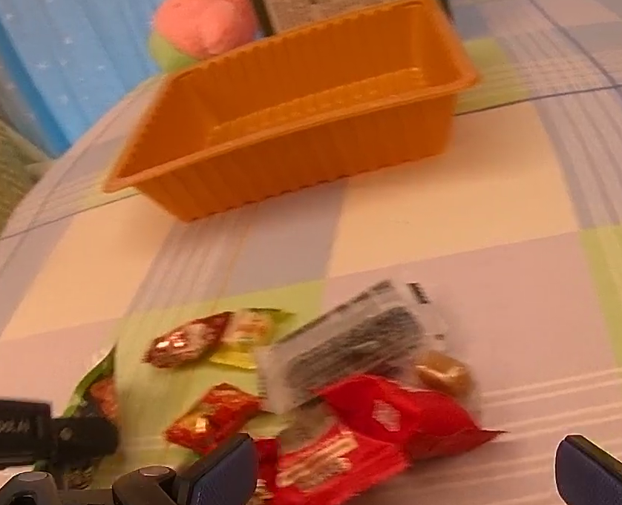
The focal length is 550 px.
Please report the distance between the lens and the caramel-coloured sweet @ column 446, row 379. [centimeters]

21 cm.

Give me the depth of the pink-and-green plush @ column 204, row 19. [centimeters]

63 cm.

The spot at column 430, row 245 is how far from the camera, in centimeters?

31 cm.

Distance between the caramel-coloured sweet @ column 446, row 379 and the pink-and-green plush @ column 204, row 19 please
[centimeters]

57 cm.

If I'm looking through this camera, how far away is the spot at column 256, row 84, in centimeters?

53 cm.

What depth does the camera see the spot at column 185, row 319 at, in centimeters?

34 cm.

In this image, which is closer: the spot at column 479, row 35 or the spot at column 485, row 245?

The spot at column 485, row 245.

